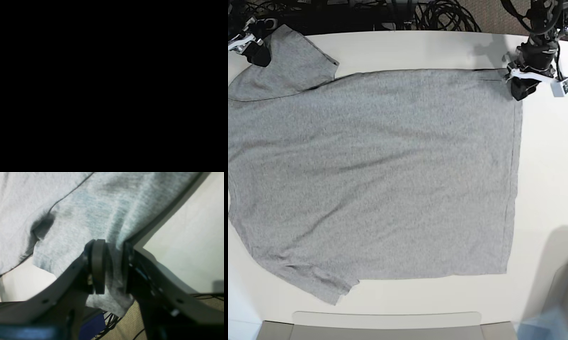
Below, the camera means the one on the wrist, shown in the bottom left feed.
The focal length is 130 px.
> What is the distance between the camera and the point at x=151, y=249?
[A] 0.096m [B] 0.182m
A
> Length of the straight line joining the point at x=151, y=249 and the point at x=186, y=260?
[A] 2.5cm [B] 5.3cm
A
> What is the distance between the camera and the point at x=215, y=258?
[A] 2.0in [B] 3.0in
B
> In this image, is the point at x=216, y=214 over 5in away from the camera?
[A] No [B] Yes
A
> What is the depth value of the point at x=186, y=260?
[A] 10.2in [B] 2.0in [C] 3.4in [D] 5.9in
C
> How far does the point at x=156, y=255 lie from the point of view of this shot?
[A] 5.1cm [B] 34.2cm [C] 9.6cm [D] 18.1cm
C
